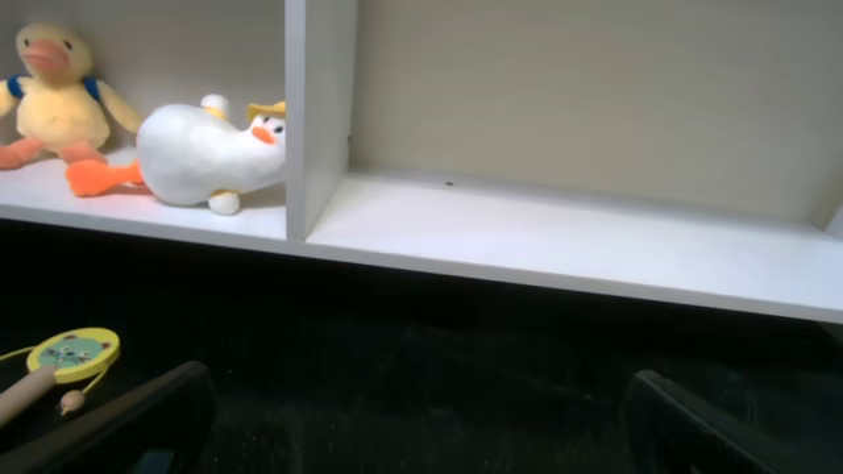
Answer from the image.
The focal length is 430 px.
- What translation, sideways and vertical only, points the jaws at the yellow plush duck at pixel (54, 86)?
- Left: 322 mm, up: 16 mm.
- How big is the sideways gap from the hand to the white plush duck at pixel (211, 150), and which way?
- Left: 160 mm.
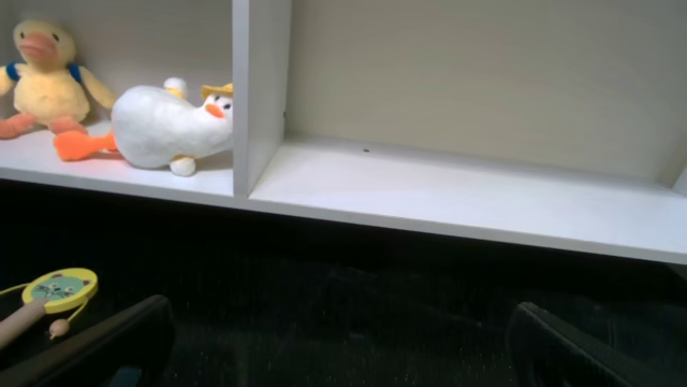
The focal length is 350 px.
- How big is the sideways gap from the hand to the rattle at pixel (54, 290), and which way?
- Left: 257 mm.
